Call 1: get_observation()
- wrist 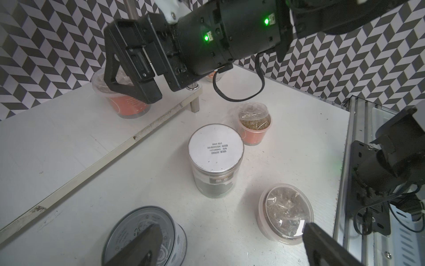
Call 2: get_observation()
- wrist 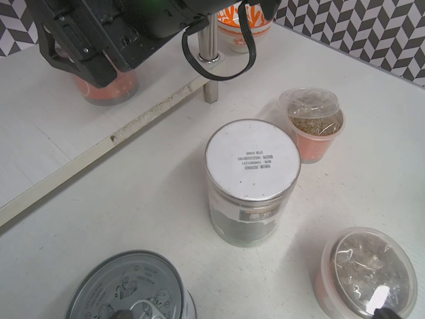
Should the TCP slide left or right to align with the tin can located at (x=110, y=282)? Left.
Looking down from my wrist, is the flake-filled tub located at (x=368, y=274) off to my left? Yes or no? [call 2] No.
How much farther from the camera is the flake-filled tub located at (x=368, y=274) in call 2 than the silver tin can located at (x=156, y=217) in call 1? 0.027 metres.
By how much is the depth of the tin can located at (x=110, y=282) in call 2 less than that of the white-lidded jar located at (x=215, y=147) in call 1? 0.050 metres.
